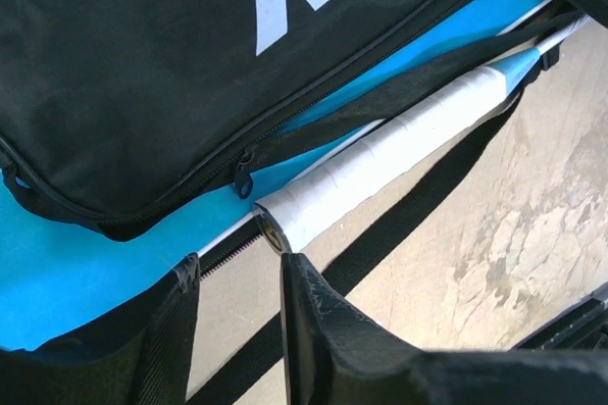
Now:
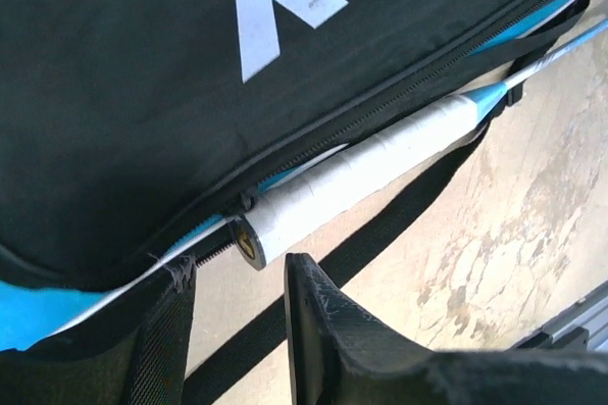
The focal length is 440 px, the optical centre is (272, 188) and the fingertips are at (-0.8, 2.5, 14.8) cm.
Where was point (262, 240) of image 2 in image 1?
[287, 232]
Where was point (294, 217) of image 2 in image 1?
[318, 209]
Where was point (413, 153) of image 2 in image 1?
[438, 135]
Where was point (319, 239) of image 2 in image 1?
[348, 223]
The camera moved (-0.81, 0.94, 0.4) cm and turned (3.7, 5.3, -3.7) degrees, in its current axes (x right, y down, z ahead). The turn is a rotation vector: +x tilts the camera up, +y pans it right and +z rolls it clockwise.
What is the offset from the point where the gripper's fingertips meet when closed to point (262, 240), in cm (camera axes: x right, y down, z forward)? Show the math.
Same point in image 1: (287, 232)
Lens distortion: small
Without the rotation = (287, 232) rotated by (-3.7, -5.3, 3.7) degrees = (242, 261)
Parallax in y = 261 - 240 = 21 px
Pixels from centre = 261 - 188 = 73 px
Depth = (focal length * move down - pixels from centre * move ahead) / parallax = (440 * 0.94 - 73 * 0.4) / 21 = (413.6 - 29.2) / 21 = 384.4 / 21 = 18.3 cm
Right of the camera = (x - centre x) * depth / focal length = (262 - 272) * 18.3 / 440 = -0.4 cm
Down from the camera = (y - centre y) * depth / focal length = (240 - 188) * 18.3 / 440 = 2.2 cm
From the fingertips = (right, down, depth) - fingertips = (-0.4, 2.2, 18.3) - (-0.8, 2.5, 14.8) = (0.4, -0.3, 3.5) cm
Between the fingers? no
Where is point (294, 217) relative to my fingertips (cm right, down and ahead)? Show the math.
Same point in image 1: (318, 209)
Lens distortion: small
Without the rotation = (318, 209) rotated by (-3.7, -5.3, 3.7) degrees = (275, 239)
Parallax in y = 239 - 217 = 22 px
Pixels from centre = 239 - 188 = 51 px
Depth = (focal length * move down - pixels from centre * move ahead) / parallax = (440 * 0.94 - 51 * 0.4) / 22 = (413.6 - 20.4) / 22 = 393.2 / 22 = 17.9 cm
Right of the camera = (x - centre x) * depth / focal length = (294 - 272) * 17.9 / 440 = 0.9 cm
Down from the camera = (y - centre y) * depth / focal length = (217 - 188) * 17.9 / 440 = 1.2 cm
From the fingertips = (right, down, depth) - fingertips = (0.9, 1.2, 17.9) - (-0.8, 2.5, 14.8) = (1.7, -1.3, 3.1) cm
Between the fingers? no
